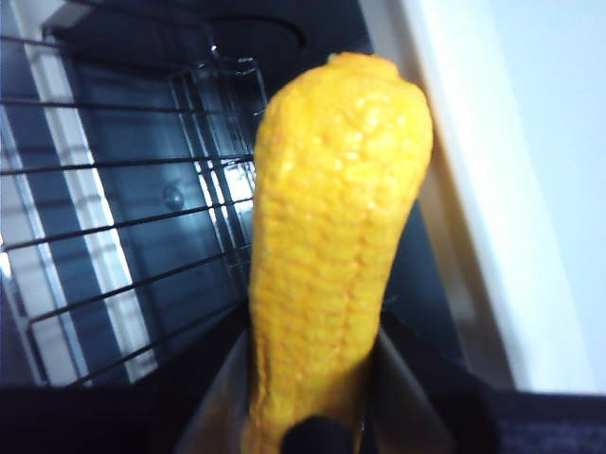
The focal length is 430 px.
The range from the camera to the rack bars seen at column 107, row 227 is 0.218m.
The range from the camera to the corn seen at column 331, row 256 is 0.087m.
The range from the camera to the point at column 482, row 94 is 0.120m.
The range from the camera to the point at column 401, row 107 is 0.082m.
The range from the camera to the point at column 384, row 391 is 0.100m.
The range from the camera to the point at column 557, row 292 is 0.140m.
